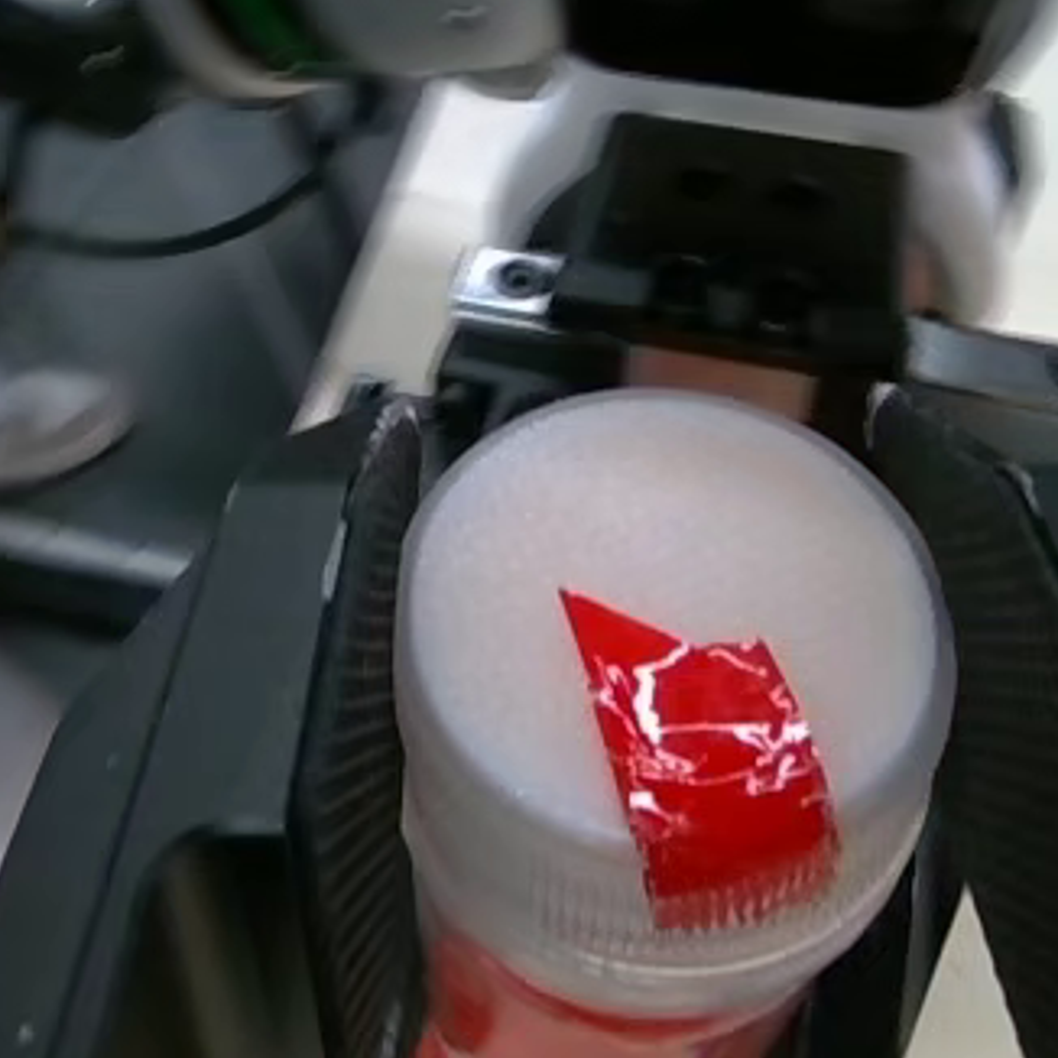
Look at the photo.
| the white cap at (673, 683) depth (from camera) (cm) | 7.7 |
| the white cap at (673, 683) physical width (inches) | 1.3 |
